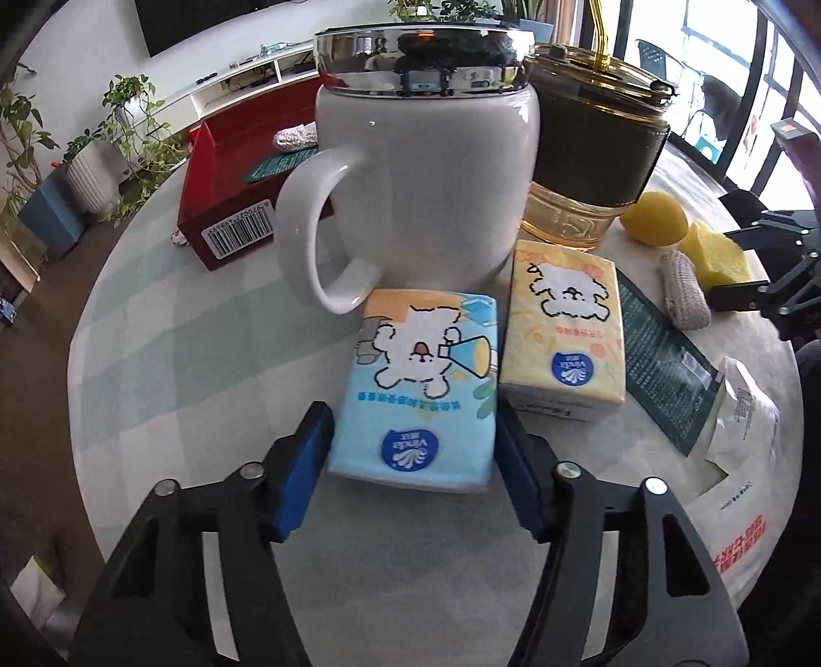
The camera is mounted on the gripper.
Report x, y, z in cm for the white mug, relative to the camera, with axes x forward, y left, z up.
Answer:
8.7, -0.7, 4.2
